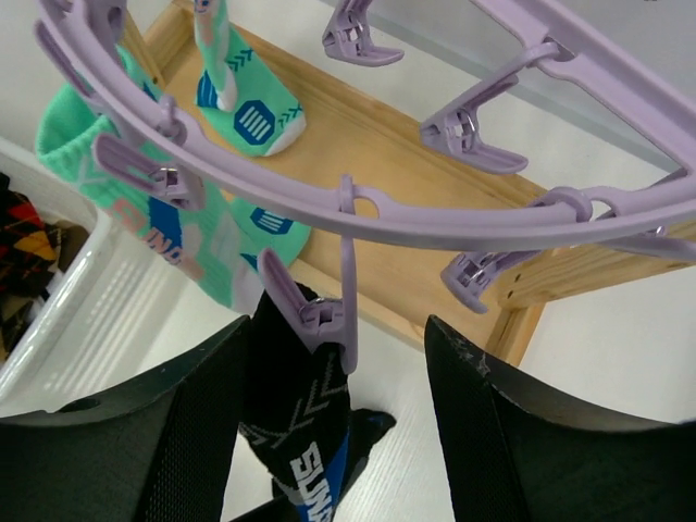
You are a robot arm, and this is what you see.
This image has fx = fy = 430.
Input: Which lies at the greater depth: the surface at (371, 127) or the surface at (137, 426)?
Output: the surface at (371, 127)
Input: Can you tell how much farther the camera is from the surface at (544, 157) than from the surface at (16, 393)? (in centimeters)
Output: 13.5 cm
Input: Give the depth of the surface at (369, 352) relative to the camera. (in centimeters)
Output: 49.7 cm
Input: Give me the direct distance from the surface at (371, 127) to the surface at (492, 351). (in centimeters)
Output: 31.5 cm
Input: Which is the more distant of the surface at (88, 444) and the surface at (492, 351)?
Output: the surface at (492, 351)
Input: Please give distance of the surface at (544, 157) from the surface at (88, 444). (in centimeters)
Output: 62.9 cm
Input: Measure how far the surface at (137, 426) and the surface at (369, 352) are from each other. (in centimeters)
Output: 44.3 cm
